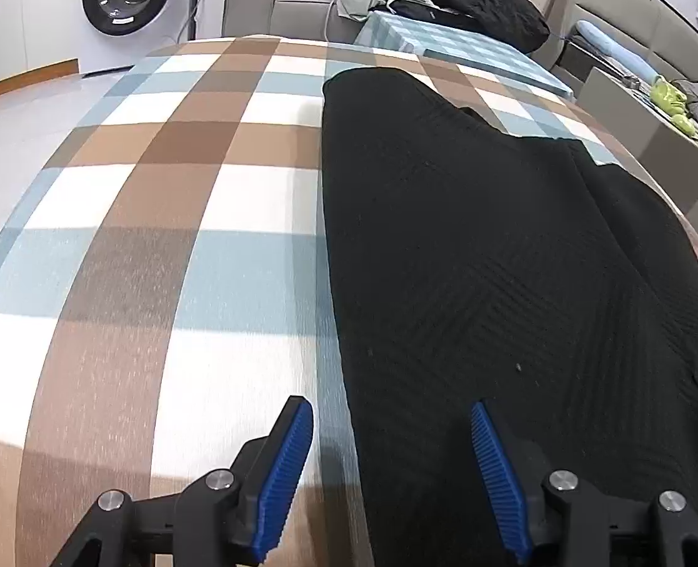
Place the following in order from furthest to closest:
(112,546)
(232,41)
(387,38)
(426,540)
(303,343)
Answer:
(387,38) > (232,41) > (303,343) > (426,540) > (112,546)

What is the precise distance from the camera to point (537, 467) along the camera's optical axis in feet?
0.26

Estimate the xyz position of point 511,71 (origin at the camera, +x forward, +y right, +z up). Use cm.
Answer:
(111.1, 53.9, 75.2)

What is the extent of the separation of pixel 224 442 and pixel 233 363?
1.50 inches

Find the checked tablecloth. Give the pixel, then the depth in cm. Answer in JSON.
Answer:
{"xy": [151, 239], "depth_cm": 21.1}

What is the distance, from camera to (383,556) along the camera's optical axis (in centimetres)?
10.7

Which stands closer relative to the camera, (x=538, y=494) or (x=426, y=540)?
(x=538, y=494)

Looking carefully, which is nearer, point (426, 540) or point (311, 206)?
point (426, 540)

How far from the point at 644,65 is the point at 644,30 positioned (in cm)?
54.9

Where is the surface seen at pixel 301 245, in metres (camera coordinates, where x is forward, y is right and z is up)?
(0.227, -0.028, 0.023)

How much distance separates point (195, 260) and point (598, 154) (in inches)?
21.92

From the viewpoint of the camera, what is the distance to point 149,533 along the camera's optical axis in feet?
0.20

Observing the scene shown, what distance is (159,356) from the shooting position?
166mm

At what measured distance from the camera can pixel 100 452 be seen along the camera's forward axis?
0.428 feet

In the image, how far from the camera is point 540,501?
0.220 feet

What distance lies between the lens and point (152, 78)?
0.37 meters

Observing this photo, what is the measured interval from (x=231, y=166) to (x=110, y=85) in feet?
6.46

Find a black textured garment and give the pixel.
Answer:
(496,263)

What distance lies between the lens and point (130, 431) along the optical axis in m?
0.14
